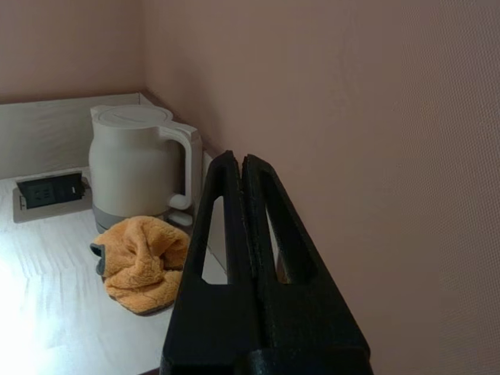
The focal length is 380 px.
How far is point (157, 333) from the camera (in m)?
0.453
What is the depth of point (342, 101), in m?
0.317
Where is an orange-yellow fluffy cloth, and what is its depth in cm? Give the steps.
Position in the image: (140, 262)
Opposite edges: (132, 217), (161, 309)
Apparent size = √((161 − 132)² + (309 − 217)²) = 96 px
Real size ≈ 12.7 cm
Depth = focal length × real size / apparent size = 380 × 12.7 / 96 = 50.3 cm
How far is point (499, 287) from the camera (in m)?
0.231
